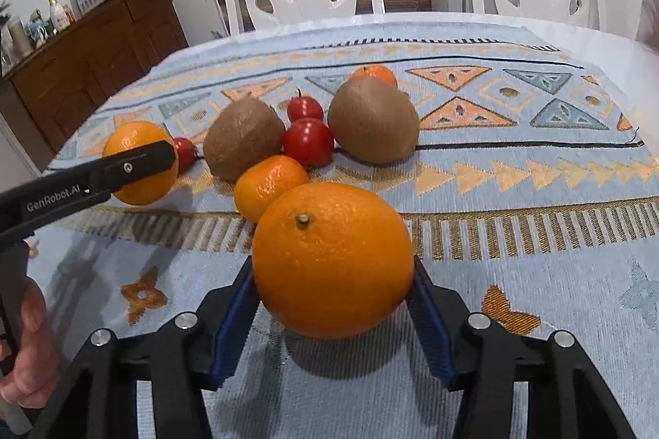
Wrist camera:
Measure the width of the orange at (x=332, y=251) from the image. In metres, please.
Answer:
I'd put it at 0.052 m.
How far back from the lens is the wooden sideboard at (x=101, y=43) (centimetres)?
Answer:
The wooden sideboard at (x=101, y=43) sits about 98.5 cm away.
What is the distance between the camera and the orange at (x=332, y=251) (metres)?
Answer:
Approximately 0.084 m.
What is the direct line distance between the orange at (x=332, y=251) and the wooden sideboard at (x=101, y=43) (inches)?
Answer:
Approximately 60.5 in.
